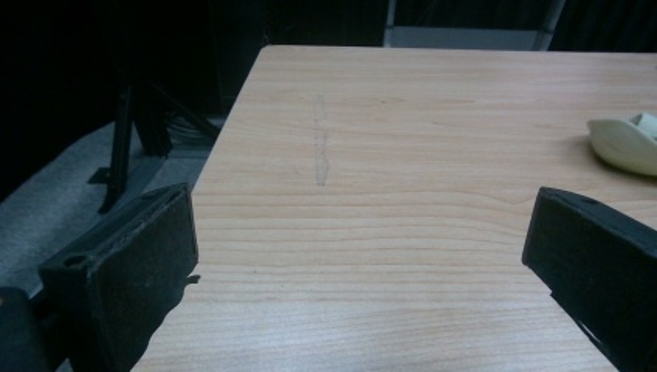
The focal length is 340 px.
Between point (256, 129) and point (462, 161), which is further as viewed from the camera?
point (256, 129)

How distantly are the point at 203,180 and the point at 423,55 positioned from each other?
39.3 cm

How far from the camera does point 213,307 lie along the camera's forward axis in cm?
14.5

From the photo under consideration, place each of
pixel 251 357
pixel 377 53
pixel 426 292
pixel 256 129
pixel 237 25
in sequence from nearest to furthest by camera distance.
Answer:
pixel 251 357, pixel 426 292, pixel 256 129, pixel 377 53, pixel 237 25

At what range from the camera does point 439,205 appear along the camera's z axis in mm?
205

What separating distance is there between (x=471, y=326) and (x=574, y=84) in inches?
15.44

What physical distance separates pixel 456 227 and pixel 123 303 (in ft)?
0.557

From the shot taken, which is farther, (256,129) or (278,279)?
(256,129)

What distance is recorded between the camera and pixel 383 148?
0.856 ft

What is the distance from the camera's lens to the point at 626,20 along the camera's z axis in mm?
1088

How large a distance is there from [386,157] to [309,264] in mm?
115

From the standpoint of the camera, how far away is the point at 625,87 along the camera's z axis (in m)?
0.390

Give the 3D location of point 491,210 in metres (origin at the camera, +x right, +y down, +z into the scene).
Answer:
(0.098, 0.014, 0.202)

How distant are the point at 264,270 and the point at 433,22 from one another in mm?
1202

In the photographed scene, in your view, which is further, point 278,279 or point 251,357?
point 278,279

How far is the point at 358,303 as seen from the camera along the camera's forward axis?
14.9cm

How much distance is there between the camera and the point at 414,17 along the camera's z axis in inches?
44.41

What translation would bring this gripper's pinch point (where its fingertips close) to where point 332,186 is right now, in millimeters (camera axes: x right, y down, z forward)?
(-7, -7, 105)

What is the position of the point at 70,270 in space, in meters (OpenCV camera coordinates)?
(-0.041, 0.013, 0.052)

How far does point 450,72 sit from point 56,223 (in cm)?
91.8

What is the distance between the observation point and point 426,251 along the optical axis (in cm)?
17.5

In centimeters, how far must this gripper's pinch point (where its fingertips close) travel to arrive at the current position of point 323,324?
5.8

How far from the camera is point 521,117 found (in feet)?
1.035

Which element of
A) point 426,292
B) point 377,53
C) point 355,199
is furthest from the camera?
point 377,53

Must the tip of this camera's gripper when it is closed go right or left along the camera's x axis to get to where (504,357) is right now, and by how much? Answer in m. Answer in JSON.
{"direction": "right", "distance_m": 0.059}

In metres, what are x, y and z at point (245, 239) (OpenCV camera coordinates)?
(-0.044, 0.028, 0.178)

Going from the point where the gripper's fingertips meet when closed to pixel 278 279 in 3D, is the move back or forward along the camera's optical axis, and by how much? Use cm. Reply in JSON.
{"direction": "forward", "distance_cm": 4.4}
